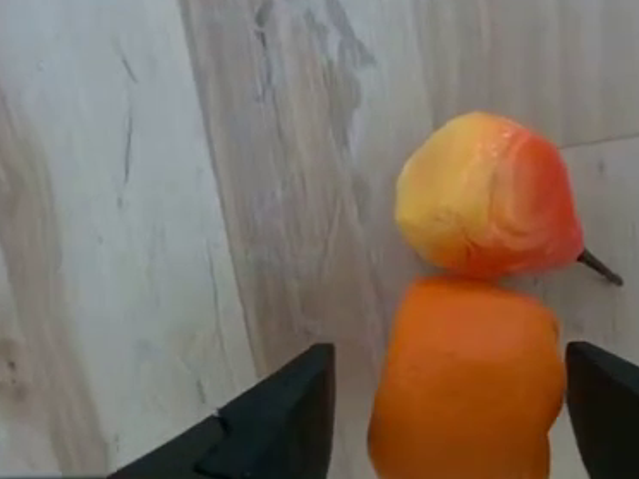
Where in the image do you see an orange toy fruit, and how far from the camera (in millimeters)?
[464, 400], 89 millimeters

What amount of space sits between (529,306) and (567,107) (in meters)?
0.050

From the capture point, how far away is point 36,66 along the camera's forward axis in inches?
5.06

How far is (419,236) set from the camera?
4.13 inches

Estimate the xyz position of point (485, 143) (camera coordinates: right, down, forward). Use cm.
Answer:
(3.0, -1.8, 9.9)

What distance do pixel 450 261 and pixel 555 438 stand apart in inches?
2.28

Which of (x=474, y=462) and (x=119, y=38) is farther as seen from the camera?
(x=119, y=38)

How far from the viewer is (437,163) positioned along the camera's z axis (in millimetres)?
103

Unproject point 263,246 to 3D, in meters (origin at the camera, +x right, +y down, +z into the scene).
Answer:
(-0.012, 0.002, 0.127)

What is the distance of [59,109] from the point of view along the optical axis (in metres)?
0.129

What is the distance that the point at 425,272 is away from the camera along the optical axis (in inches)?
4.89

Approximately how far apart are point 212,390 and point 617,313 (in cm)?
9.6

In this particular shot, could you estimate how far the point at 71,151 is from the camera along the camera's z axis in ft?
0.424

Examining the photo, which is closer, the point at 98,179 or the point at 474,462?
the point at 474,462

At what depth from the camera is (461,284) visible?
10.2 cm

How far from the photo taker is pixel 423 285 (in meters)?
0.103

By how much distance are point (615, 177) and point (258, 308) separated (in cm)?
8.6

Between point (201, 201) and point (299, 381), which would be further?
point (201, 201)
